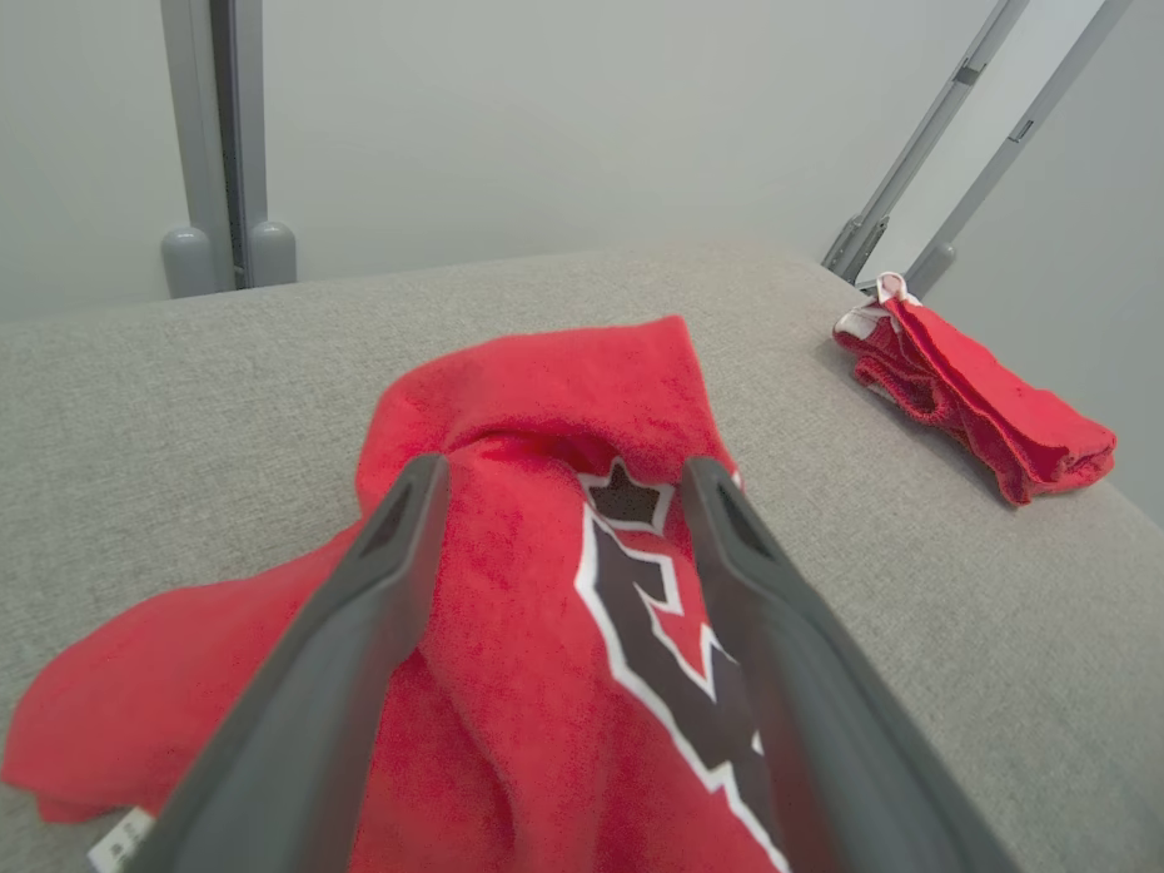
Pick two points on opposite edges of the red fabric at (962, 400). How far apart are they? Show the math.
Actual size ≈ 16.6 cm
Edge pixels: (869, 336), (1086, 484)
Size in pixels = √((1086 - 869)² + (484 - 336)²) = 263 px
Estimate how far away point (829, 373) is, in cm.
38.8
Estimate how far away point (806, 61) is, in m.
0.755
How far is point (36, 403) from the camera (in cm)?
22.1
